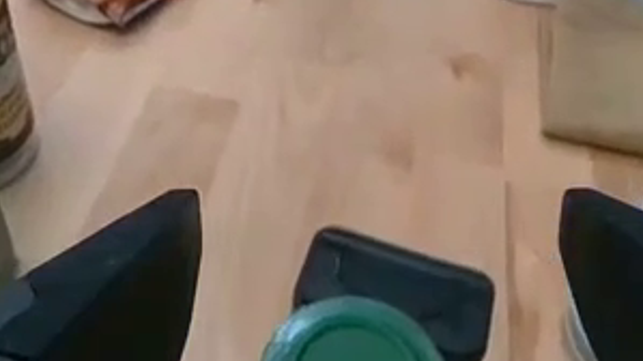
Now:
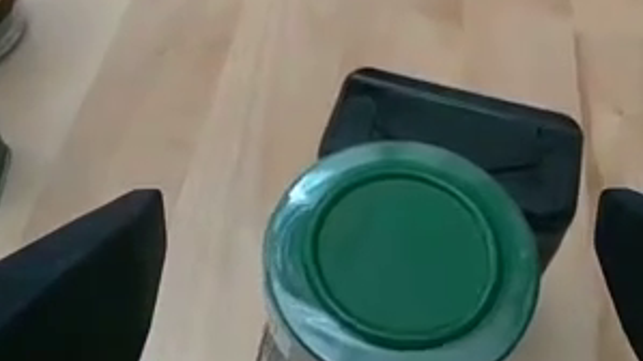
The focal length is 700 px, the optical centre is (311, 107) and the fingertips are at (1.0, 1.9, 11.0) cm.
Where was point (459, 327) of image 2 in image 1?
out of view
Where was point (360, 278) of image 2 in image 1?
out of view
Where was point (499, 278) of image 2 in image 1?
out of view
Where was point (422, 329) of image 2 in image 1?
out of view
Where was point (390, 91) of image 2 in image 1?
[351, 248]
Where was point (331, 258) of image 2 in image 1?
out of view
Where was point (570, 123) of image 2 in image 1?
[485, 279]
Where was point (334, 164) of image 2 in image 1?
[309, 314]
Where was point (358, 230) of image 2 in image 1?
out of view
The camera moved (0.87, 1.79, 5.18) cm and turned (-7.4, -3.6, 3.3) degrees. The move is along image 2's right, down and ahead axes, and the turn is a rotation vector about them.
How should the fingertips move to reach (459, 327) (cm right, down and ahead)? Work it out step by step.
In image 1: out of view, so can't triangulate
Depth by eye ≈ 10.5 cm
Right of the camera = (x - centre x) × depth / focal length = (459 - 311) × 10.5 / 700 = 2.2 cm
Down from the camera = (y - centre y) × depth / focal length = (327 - 107) × 10.5 / 700 = 3.3 cm
Offset = (right, down, depth) - fingertips = (2.2, 3.3, 10.5) - (1.0, 1.9, 11.0) = (1.2, 1.4, -0.5) cm
Between the fingers? maybe
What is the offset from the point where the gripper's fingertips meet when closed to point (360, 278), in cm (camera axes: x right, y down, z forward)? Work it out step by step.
In image 1: out of view, so can't triangulate
Depth by eye ≈ 11.0 cm
Right of the camera = (x - centre x) × depth / focal length = (360 - 311) × 11.0 / 700 = 0.8 cm
Down from the camera = (y - centre y) × depth / focal length = (278 - 107) × 11.0 / 700 = 2.7 cm
Offset = (right, down, depth) - fingertips = (0.8, 2.7, 11.0) - (1.0, 1.9, 11.0) = (-0.2, 0.8, 0.0) cm
Between the fingers? yes
